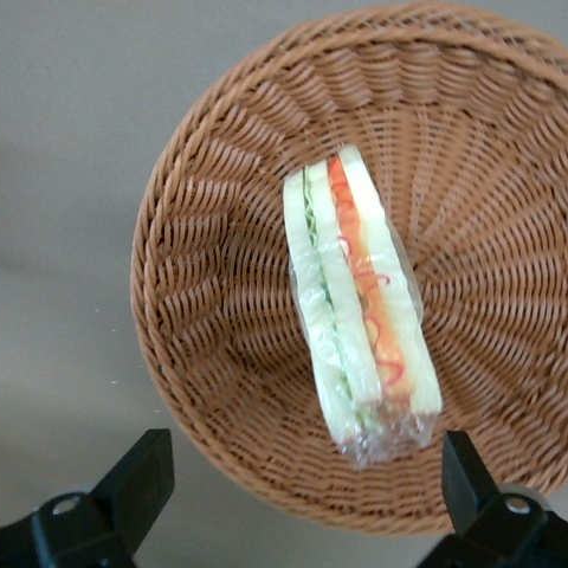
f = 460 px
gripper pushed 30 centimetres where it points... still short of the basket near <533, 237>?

No

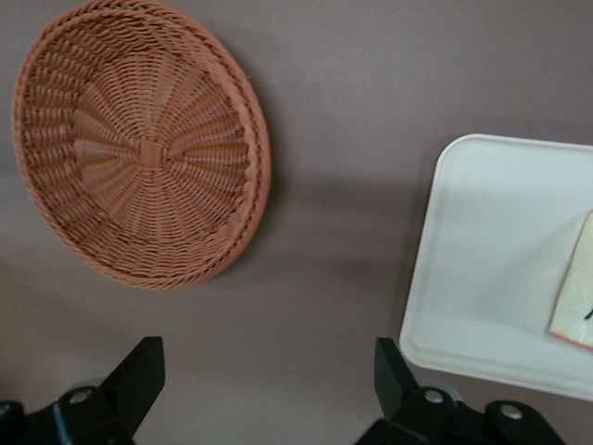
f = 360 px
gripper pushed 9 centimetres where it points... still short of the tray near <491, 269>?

Yes

